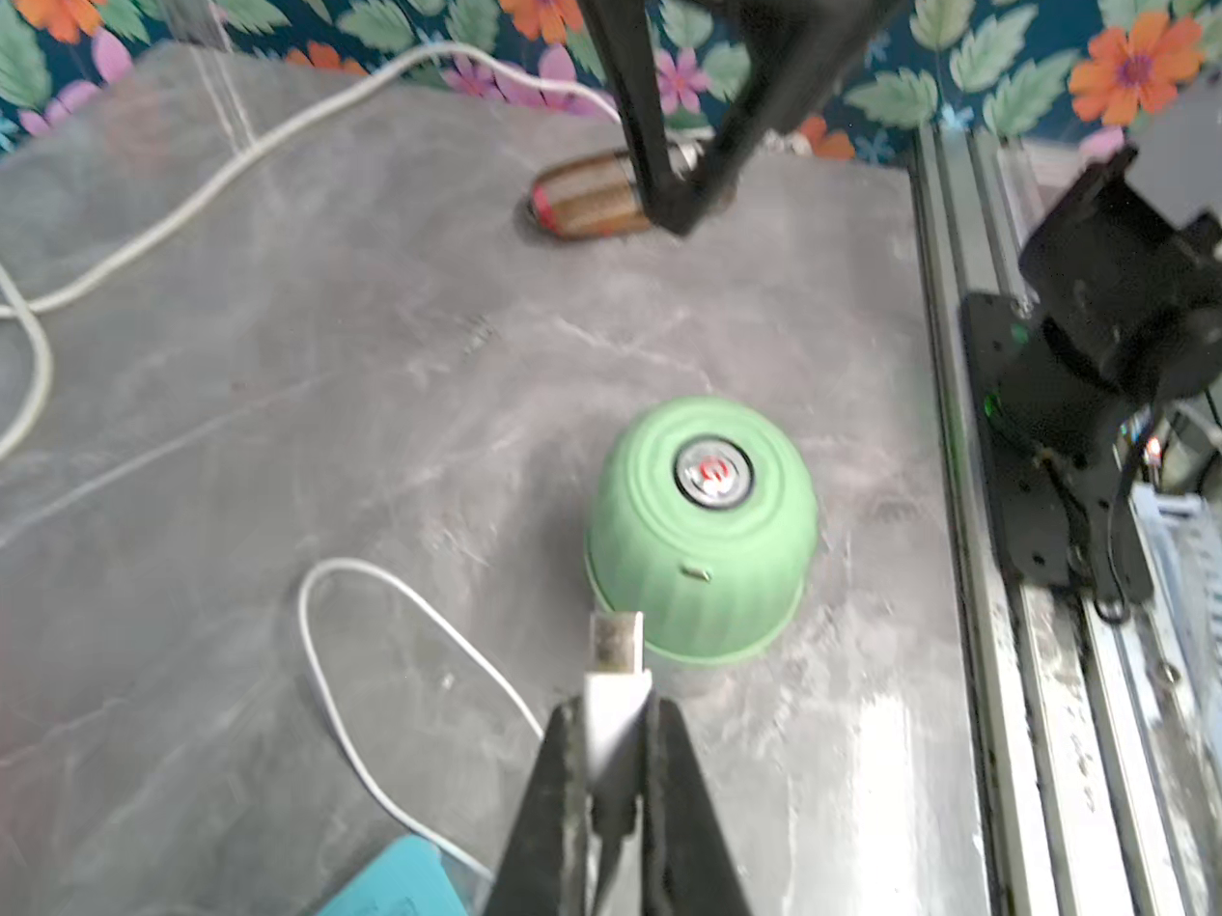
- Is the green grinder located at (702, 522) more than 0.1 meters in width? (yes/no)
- No
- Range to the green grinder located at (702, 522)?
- 226 millimeters
